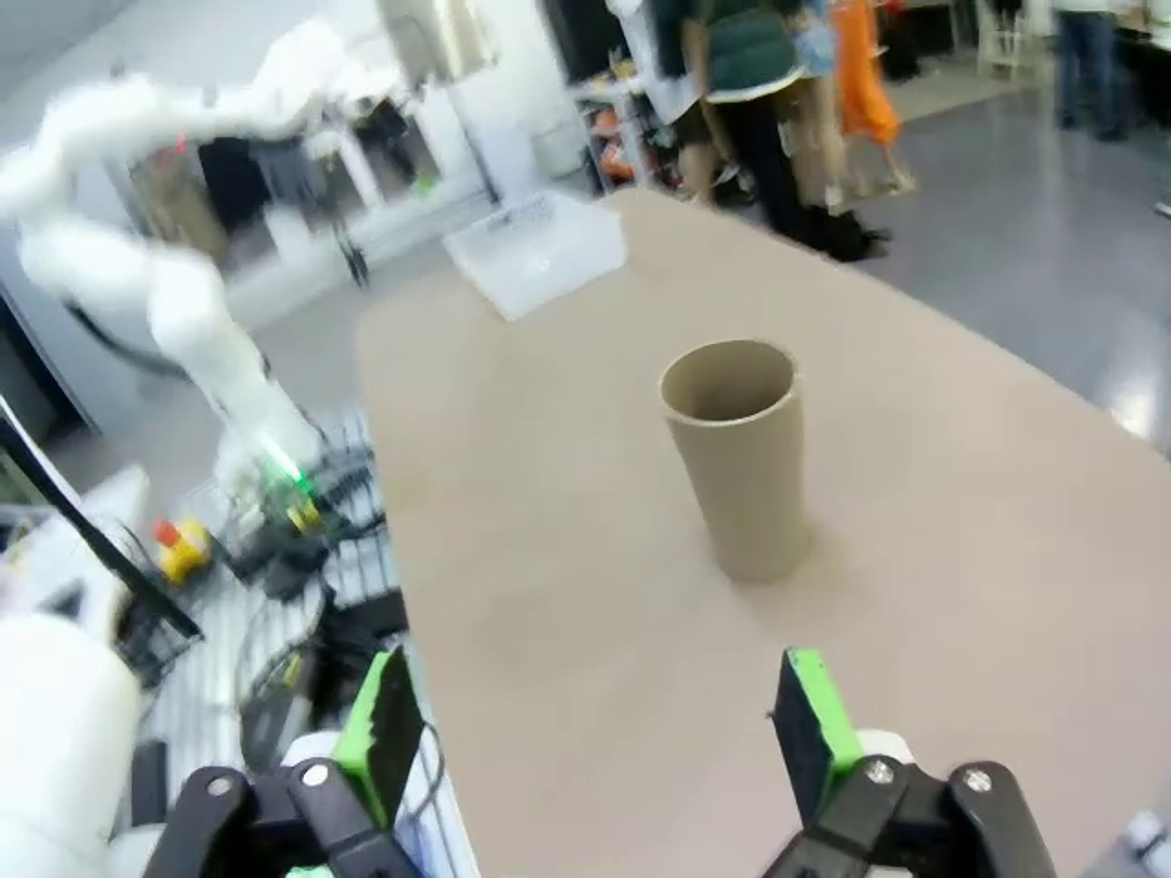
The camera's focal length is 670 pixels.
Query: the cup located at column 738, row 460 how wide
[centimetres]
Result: 7.3cm
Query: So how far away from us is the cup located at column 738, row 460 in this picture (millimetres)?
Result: 373mm
